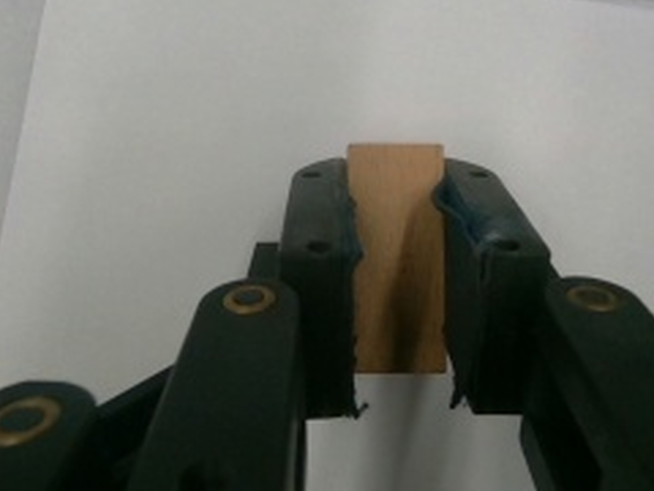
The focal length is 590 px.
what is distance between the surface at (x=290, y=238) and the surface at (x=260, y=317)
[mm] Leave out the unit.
15
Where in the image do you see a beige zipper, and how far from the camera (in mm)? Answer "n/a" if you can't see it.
n/a
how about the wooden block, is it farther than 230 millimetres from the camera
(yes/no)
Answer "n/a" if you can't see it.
no
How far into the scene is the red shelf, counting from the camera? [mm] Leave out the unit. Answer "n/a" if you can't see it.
n/a
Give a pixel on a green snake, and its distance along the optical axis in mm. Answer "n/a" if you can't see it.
n/a
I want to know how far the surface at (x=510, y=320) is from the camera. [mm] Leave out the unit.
82
